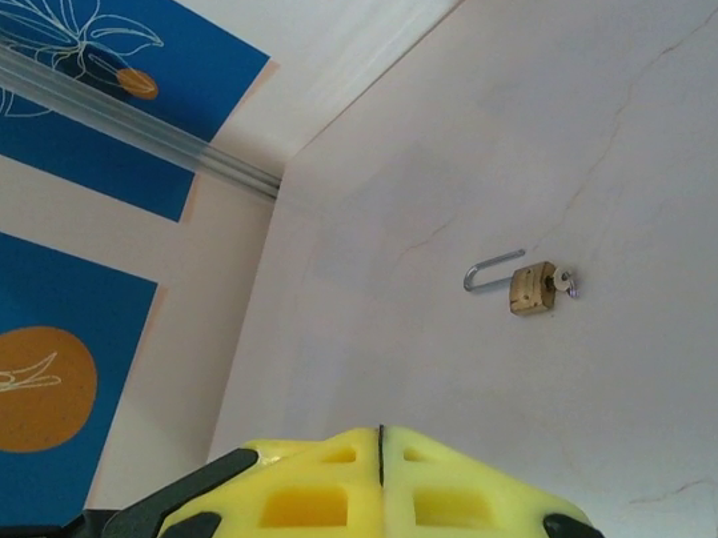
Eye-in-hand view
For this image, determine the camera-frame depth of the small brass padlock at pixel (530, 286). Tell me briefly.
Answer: Maybe 12.5 inches.
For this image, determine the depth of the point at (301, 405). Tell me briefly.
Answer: Maybe 21.6 inches.
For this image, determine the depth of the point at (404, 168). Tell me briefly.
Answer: Maybe 21.3 inches.
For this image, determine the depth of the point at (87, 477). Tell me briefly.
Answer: Maybe 27.3 inches.
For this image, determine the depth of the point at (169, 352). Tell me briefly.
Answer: Maybe 31.2 inches.
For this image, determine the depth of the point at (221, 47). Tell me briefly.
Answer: Maybe 27.5 inches.
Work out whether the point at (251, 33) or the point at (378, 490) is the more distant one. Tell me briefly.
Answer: I'd go with the point at (251, 33).
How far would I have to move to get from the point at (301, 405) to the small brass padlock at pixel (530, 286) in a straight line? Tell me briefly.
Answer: roughly 12.3 inches
